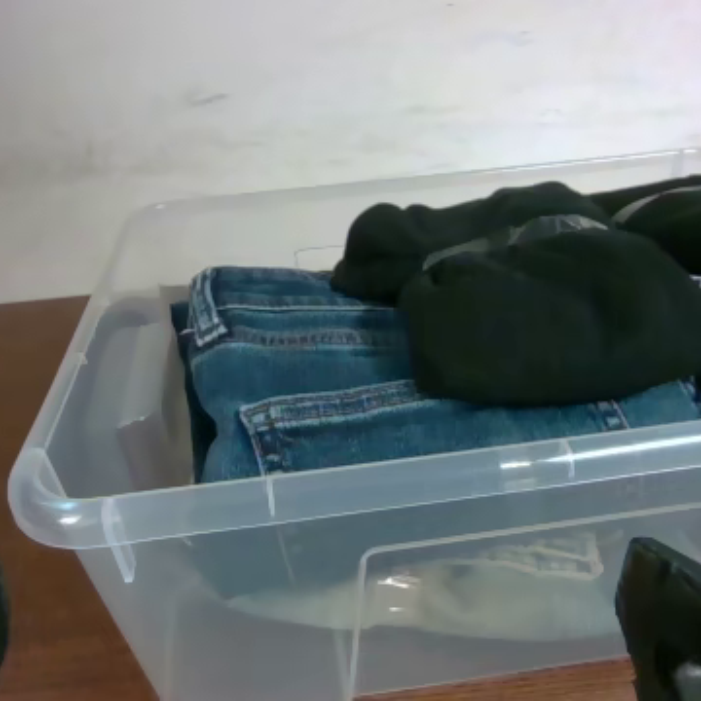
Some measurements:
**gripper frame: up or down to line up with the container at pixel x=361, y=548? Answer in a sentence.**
Move down.

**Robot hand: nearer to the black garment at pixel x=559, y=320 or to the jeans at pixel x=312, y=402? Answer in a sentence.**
It's the jeans that's closer.

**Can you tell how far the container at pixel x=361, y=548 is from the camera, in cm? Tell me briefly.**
Around 19.9 cm.

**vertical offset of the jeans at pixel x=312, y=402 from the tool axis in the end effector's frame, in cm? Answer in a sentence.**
It's 4.9 cm down.

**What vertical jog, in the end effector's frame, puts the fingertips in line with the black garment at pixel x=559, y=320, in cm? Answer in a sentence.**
It's 2.2 cm down.

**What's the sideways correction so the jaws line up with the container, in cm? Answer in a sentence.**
It comes to 1.5 cm to the right.

